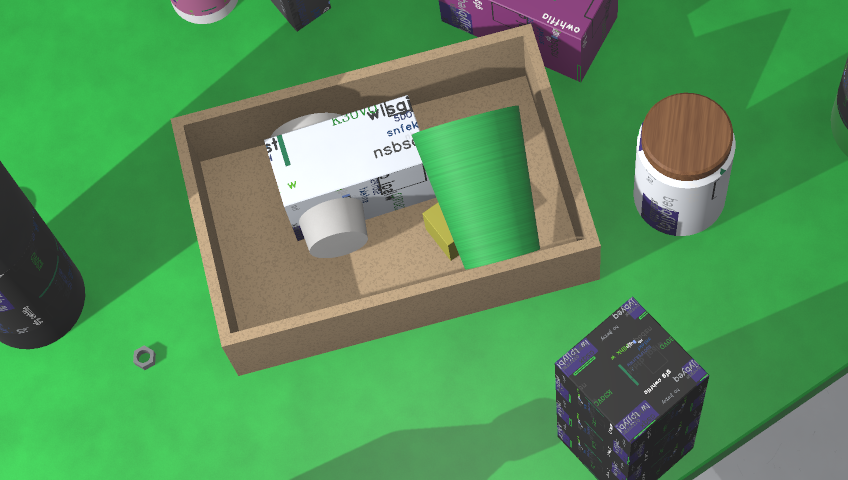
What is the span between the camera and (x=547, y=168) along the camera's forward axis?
1520mm

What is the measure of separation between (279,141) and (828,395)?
896mm

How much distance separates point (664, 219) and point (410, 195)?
205 millimetres

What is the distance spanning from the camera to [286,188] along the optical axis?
1.449 metres

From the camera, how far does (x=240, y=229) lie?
4.993 feet

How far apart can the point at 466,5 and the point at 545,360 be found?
303 millimetres

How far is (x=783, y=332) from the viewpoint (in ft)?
4.779

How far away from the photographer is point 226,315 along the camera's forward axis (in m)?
1.420

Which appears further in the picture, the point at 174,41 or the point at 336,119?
the point at 174,41

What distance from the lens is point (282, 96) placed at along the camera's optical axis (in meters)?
1.483

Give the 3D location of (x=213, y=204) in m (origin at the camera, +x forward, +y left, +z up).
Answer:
(1.532, 0.175, 0.029)

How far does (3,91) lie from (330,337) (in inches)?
14.96

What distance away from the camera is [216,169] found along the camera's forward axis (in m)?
1.543

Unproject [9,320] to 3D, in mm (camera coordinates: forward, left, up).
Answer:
(1435, 322, -63)

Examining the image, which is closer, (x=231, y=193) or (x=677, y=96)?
(x=677, y=96)

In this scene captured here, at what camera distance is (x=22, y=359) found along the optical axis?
4.915 feet
